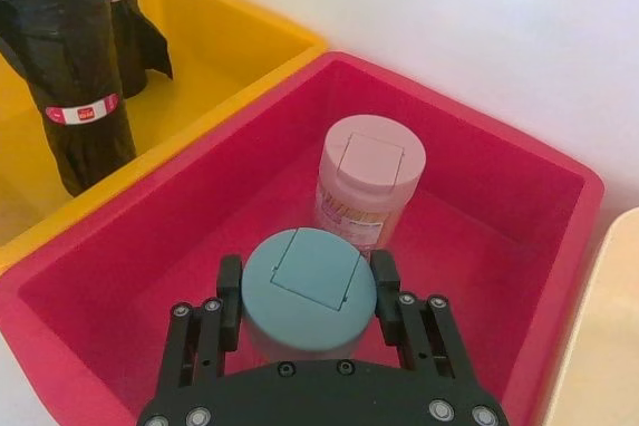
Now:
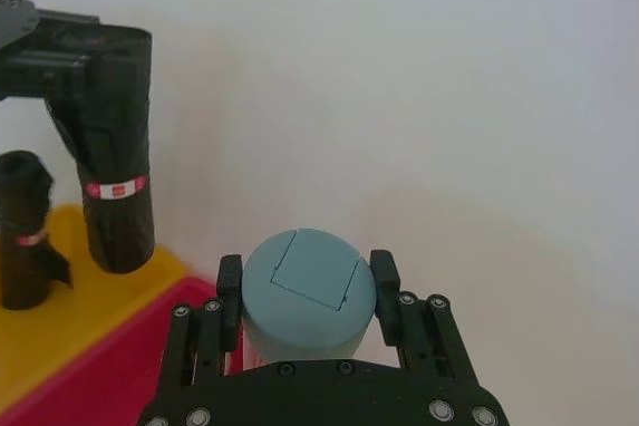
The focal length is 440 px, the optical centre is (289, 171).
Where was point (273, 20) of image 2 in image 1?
out of view
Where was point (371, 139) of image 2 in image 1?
out of view
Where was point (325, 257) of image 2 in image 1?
moved
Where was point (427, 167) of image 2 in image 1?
out of view
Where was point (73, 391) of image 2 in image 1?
[196, 185]
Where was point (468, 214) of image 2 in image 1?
out of view
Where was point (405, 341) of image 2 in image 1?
on the gripper
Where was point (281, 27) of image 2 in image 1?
out of view
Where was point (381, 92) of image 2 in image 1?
out of view
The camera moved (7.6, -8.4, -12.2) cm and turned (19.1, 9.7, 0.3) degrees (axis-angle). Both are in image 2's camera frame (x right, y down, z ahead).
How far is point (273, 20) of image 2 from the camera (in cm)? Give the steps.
In image 1: out of view, so can't triangulate
Estimated depth: about 31.6 cm
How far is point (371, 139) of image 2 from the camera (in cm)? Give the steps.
In image 1: out of view, so can't triangulate
Estimated depth: about 30.5 cm
